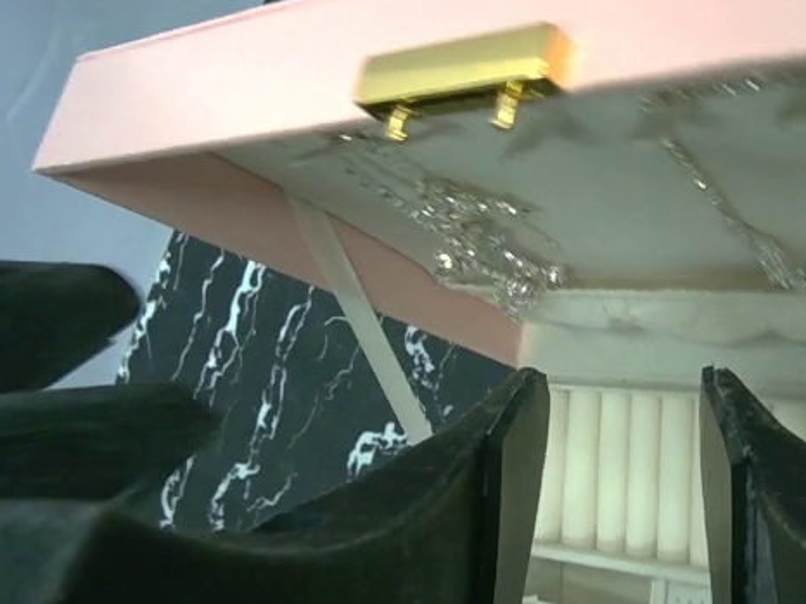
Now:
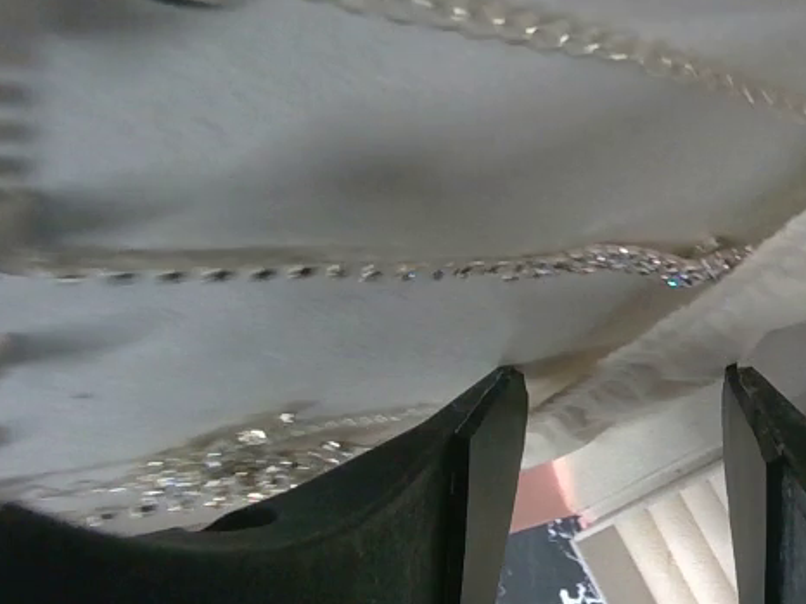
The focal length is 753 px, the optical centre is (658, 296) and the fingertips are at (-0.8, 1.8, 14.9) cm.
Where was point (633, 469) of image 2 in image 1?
[585, 362]
